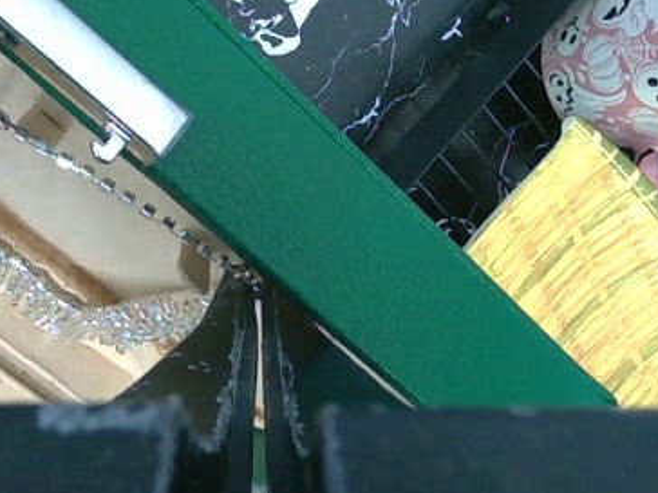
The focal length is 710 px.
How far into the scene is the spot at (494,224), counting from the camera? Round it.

0.32 m

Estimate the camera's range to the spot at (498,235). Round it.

0.32 m

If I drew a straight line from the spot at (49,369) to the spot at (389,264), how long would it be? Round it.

0.17 m

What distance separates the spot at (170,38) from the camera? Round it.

0.10 m

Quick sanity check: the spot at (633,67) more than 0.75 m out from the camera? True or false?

false

